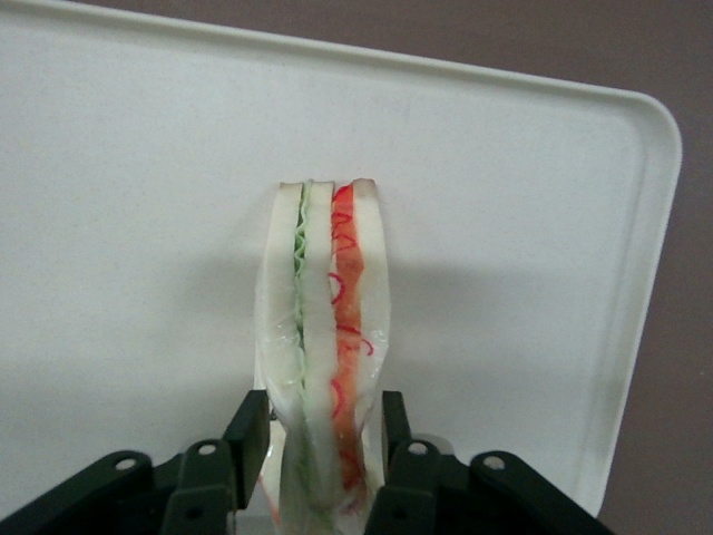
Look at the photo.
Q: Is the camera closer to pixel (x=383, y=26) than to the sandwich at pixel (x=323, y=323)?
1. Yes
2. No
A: 2. No
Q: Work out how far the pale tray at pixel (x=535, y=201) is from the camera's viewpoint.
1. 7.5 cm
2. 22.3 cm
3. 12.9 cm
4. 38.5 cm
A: 2. 22.3 cm
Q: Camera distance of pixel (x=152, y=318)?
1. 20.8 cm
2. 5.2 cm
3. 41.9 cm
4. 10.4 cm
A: 1. 20.8 cm
